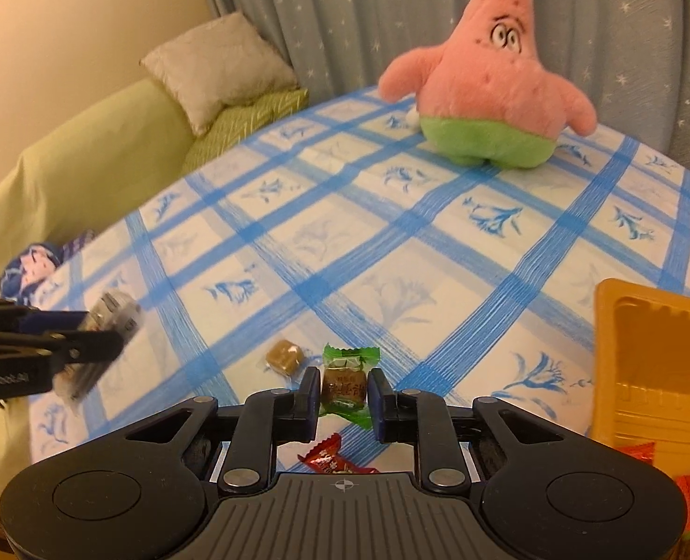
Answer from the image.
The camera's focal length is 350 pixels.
What's the distance to the red-wrapped candy at (330, 456) from the camera position? (in inches) No need to be exact. Answer: 7 in
Camera distance of the green-wrapped candy at (344, 382)? (in inches) No need to be exact. Answer: 5 in
Quick one: the point at (585, 171) or the point at (369, 66), which is farther out from the camera? Answer: the point at (369, 66)
which one closer to camera, the point at (623, 408) or the point at (136, 384)? Answer: the point at (623, 408)
Find which of the point at (413, 301) and the point at (406, 177) lies farther from the camera. Answer: the point at (406, 177)
